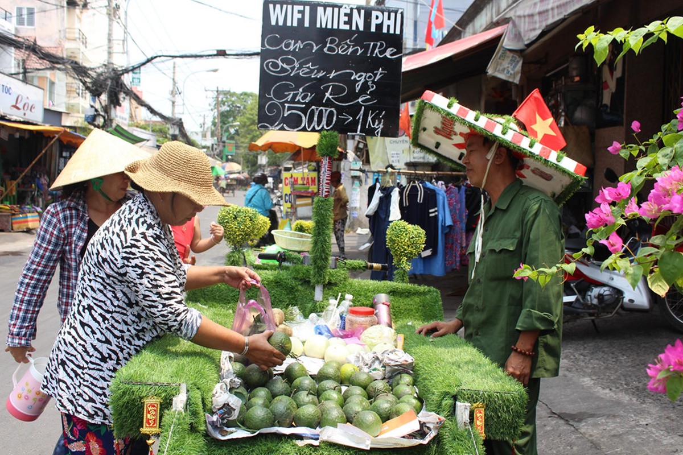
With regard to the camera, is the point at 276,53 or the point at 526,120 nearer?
the point at 526,120

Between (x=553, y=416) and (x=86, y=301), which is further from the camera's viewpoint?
(x=553, y=416)

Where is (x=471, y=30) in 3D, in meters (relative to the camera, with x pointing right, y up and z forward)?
(2.31, 3.50, 9.82)

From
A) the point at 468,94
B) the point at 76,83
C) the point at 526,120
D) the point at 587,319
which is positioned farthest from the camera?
the point at 76,83

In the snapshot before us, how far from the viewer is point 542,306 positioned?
98.3 inches

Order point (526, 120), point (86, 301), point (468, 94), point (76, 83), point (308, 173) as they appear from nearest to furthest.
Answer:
1. point (86, 301)
2. point (526, 120)
3. point (468, 94)
4. point (308, 173)
5. point (76, 83)

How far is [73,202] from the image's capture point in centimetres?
298

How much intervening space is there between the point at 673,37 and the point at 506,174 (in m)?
4.56

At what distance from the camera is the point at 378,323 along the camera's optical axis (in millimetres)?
3609

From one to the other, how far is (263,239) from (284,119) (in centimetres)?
676

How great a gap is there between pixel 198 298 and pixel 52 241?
1298 millimetres

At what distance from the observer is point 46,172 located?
1953cm

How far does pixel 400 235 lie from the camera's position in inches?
158

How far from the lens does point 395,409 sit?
237 centimetres

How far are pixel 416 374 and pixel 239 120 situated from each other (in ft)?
250

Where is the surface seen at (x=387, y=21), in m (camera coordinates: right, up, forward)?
(0.34, 1.53, 4.10)

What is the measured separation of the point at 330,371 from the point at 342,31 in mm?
2481

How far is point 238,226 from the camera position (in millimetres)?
4266

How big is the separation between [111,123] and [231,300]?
65.0 feet

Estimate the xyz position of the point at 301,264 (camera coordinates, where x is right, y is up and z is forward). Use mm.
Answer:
(-289, -273, 4043)

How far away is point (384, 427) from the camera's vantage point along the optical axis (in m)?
2.27

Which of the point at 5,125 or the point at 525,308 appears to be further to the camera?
the point at 5,125

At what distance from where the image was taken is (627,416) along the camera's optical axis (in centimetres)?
425
